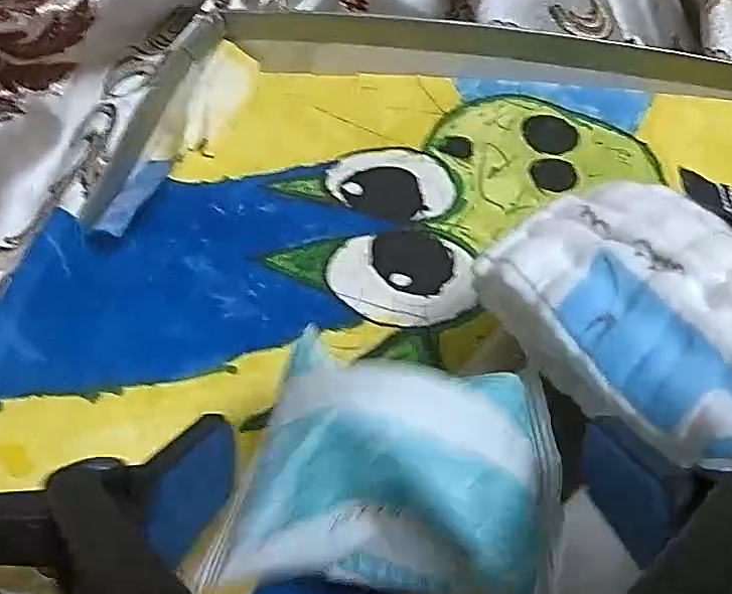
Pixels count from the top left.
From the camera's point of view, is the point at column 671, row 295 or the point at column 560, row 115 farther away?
The point at column 560, row 115
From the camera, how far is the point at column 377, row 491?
123 mm
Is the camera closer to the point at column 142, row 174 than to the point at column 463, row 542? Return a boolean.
False
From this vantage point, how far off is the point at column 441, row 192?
289 mm
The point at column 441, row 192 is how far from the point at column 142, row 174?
113 mm
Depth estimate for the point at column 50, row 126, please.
319 mm
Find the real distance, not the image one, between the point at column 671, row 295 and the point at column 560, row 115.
171 mm
